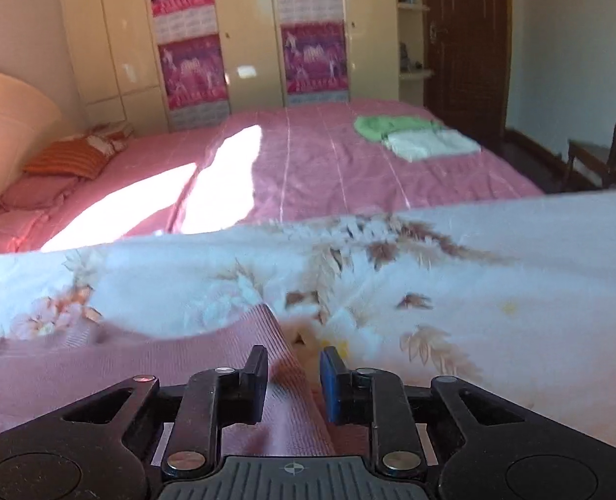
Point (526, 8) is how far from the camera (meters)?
It's about 2.01m away.
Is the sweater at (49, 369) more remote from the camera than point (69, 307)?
No
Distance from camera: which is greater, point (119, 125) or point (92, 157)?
It would be point (119, 125).
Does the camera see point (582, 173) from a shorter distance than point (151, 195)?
No
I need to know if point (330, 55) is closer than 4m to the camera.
Yes
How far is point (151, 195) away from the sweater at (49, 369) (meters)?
Approximately 0.99m.
